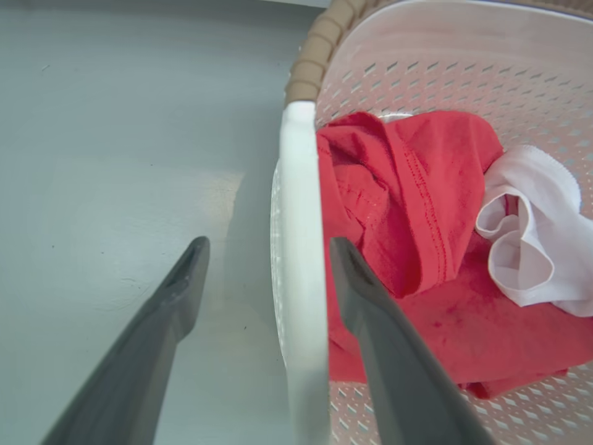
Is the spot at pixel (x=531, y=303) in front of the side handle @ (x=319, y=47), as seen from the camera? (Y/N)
N
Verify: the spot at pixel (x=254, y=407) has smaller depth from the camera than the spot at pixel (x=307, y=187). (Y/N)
N
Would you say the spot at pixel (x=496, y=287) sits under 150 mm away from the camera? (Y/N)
N
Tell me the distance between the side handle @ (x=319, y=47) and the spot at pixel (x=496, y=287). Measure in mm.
191 mm
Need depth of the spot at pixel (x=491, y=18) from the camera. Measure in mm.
131 mm
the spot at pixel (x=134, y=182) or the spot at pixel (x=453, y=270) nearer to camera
the spot at pixel (x=453, y=270)
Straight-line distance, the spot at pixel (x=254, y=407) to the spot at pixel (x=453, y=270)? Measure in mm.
174 mm
